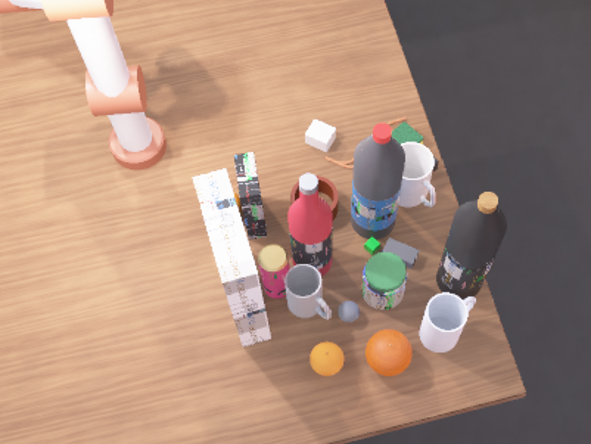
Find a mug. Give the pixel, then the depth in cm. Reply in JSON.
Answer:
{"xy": [416, 168], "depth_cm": 159.9}

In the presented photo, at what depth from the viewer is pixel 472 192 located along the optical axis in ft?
8.316

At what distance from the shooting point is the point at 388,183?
1.366 metres

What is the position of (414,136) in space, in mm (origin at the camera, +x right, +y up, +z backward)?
(241, 172, -1620)

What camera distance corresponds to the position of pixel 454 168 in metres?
2.577

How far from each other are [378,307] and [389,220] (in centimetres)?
16.5

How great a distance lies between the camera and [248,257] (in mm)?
1216

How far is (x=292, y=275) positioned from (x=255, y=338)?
0.133 m

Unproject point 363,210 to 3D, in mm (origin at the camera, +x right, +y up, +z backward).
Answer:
(124, 21, -1462)

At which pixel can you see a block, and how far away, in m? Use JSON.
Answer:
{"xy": [320, 134], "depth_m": 1.628}

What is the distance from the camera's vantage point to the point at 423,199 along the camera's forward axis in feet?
5.108

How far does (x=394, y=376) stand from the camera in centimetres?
142.7

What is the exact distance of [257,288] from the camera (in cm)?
125.1

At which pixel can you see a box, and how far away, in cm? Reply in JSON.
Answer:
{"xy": [249, 195], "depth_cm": 141.5}

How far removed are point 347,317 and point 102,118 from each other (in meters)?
0.679

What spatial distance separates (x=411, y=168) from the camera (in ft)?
5.269
